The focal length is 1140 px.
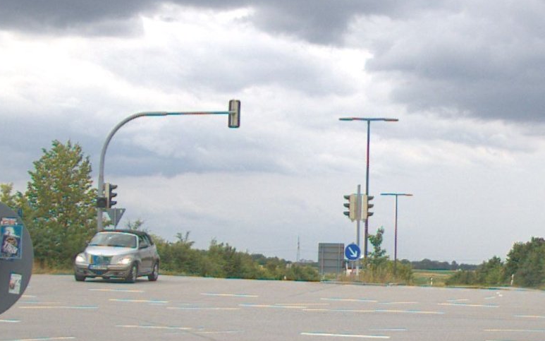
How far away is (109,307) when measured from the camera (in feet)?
76.6

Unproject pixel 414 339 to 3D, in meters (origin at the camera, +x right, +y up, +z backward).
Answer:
(2.16, -2.48, -17.36)

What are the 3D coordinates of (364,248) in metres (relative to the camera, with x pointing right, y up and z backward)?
(3.28, -2.64, -40.97)

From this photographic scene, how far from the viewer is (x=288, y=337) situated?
17.4m

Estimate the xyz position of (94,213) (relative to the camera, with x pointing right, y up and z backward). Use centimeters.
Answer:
(-756, -179, -5052)

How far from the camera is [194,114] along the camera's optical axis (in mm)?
45091

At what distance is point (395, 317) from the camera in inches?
885

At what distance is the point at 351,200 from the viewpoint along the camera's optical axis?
43.8 metres

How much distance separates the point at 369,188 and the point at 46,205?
45.6 ft

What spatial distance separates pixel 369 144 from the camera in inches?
1935

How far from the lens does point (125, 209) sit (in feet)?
162

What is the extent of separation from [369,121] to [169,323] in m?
30.6

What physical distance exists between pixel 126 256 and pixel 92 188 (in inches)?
682

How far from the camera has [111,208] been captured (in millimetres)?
45238

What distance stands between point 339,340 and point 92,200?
3483 centimetres

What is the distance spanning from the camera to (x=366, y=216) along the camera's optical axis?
4374 cm

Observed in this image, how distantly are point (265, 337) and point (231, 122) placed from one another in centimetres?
2820
